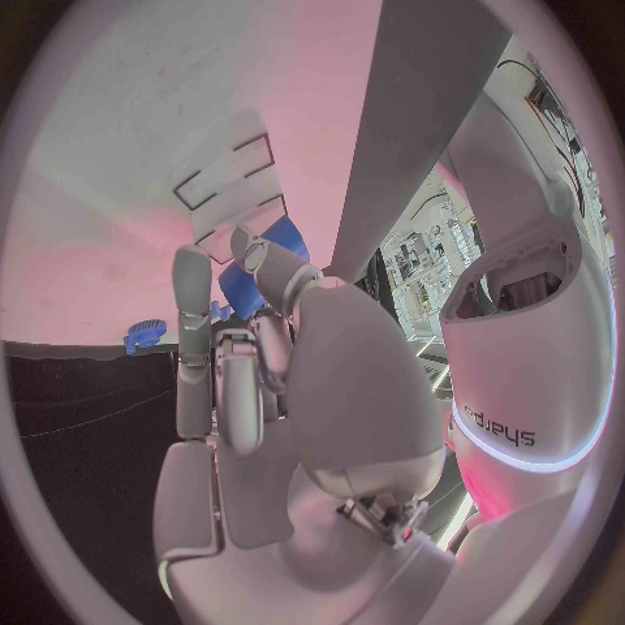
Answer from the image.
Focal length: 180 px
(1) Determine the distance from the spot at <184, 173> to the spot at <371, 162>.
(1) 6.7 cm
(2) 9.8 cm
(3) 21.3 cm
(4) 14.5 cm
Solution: 4
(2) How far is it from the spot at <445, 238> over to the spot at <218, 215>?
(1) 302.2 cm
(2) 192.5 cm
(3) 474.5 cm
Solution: 1
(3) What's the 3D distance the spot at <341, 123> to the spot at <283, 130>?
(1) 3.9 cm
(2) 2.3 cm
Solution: 1
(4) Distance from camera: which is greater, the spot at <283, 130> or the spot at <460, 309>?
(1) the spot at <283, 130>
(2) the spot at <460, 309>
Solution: 2
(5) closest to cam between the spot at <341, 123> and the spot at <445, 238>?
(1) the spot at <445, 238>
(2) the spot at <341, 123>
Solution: 2
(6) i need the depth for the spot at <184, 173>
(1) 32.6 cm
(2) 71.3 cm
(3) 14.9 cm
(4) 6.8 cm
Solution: 4
